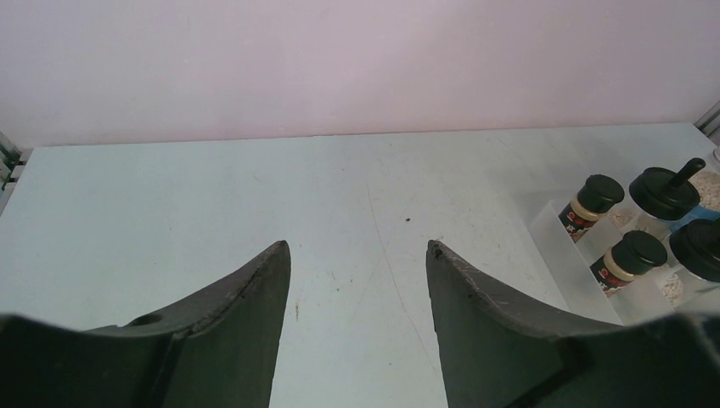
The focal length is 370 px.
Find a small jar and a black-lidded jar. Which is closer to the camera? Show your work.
Small jar: pixel (636, 255), depth ≈ 35.1 cm
Black-lidded jar: pixel (601, 193), depth ≈ 39.5 cm
Depths: 35.1 < 39.5
Closer to the camera: small jar
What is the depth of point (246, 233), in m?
0.438
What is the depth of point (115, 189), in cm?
45.5
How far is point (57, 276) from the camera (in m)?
0.378
